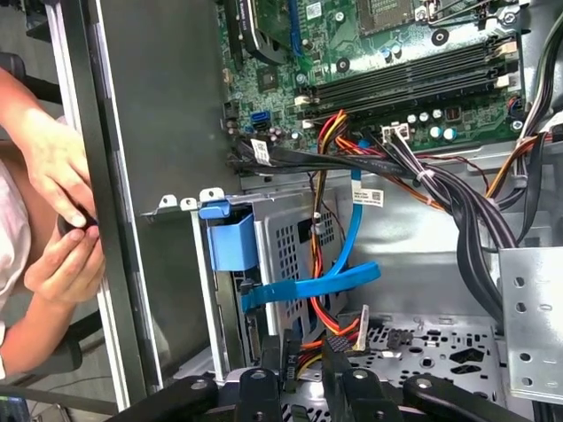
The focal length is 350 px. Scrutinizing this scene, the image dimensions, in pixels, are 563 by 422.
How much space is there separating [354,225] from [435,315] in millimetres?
116

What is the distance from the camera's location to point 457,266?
289 millimetres

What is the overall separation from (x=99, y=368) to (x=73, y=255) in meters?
1.445

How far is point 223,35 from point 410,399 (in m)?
0.344

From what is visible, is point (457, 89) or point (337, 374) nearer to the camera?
point (337, 374)

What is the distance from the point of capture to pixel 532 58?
24.2cm

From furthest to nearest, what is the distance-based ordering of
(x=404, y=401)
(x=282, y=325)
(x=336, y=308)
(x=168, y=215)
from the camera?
(x=336, y=308) → (x=168, y=215) → (x=282, y=325) → (x=404, y=401)

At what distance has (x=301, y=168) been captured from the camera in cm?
25.4

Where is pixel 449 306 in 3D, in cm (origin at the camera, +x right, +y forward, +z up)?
(14.3, 29.6, -8.1)

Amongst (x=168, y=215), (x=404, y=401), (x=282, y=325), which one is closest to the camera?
(x=404, y=401)

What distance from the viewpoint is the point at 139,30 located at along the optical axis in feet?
0.808

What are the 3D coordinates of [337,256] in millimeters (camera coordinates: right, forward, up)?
(48, 300, -39)

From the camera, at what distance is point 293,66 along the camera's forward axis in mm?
316

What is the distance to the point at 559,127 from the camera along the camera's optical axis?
17.3 centimetres

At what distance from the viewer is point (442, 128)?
0.865 ft

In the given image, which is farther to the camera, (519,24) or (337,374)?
(519,24)

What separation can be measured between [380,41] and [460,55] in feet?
0.204

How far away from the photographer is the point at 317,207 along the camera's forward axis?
0.265 meters

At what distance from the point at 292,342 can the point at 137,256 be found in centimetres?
11.8

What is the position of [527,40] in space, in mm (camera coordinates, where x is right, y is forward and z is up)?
(170, 244, 118)

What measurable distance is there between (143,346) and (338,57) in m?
0.267

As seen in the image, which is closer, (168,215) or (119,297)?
(119,297)

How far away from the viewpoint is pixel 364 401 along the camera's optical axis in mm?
97
